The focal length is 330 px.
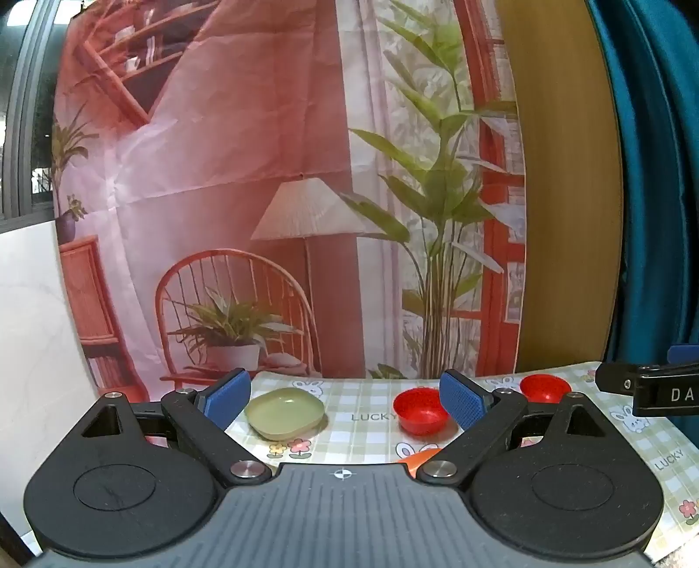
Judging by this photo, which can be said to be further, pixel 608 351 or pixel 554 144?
pixel 608 351

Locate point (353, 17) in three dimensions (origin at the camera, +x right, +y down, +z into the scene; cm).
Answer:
(2.0, -59.6, 51.2)

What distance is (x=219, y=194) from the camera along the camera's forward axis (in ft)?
2.099

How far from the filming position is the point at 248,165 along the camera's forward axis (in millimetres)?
620

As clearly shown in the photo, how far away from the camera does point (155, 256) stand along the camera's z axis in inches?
26.99

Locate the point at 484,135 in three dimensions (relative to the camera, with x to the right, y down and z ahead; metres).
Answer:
(0.297, -0.337, 0.587)

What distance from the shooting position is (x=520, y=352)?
73.4 cm

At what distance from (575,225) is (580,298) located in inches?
7.36

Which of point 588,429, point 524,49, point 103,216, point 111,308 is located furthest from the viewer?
point 111,308

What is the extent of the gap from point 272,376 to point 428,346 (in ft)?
1.289

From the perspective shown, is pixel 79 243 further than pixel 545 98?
Yes

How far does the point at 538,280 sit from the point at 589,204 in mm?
242

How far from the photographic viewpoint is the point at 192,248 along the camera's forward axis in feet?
2.233

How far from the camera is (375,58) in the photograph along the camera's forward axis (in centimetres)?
54.5

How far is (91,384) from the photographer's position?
0.825 meters

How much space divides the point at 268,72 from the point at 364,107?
218mm

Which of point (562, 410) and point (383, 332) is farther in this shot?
point (383, 332)

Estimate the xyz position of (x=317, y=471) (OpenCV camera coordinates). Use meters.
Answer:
(-0.006, 0.037, 0.061)

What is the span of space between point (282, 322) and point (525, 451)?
72.4 centimetres

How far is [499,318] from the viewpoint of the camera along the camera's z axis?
710 millimetres

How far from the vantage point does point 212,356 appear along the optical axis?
800 mm

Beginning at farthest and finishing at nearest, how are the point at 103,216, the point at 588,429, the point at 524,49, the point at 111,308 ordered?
the point at 111,308
the point at 103,216
the point at 524,49
the point at 588,429

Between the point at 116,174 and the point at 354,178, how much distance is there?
0.582 m
